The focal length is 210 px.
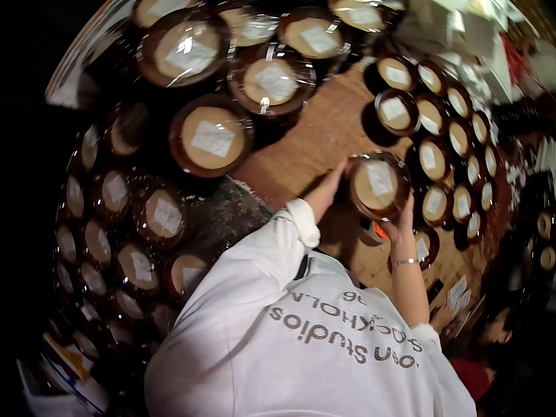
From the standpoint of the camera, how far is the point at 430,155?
20.96 inches

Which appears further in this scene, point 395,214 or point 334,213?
point 334,213

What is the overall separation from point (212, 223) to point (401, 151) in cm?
61.2

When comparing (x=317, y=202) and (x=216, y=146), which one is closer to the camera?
(x=216, y=146)

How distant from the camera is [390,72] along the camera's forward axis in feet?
1.60

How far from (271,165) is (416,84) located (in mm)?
539

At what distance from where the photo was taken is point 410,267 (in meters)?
0.35

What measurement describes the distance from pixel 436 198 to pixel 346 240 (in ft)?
1.09

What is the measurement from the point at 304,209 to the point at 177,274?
298mm

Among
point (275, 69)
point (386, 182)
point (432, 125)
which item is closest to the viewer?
point (275, 69)

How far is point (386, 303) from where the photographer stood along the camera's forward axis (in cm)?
28.2

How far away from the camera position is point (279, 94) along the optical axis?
0.35m

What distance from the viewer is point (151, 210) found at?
403 millimetres

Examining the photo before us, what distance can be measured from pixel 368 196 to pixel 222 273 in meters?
0.33

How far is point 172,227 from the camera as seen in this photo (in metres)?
0.41

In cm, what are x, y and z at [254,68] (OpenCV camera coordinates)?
(-4.6, -25.6, 32.8)

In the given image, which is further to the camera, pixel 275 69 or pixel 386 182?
pixel 386 182

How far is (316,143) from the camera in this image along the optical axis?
1.890ft

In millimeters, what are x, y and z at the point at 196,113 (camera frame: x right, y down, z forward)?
(-147, -169, 337)

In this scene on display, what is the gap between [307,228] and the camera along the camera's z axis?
357 mm

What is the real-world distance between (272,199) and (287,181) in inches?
2.51

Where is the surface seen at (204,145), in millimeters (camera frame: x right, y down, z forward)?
(-138, -118, 372)

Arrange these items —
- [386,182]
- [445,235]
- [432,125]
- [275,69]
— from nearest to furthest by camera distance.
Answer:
[275,69]
[386,182]
[432,125]
[445,235]
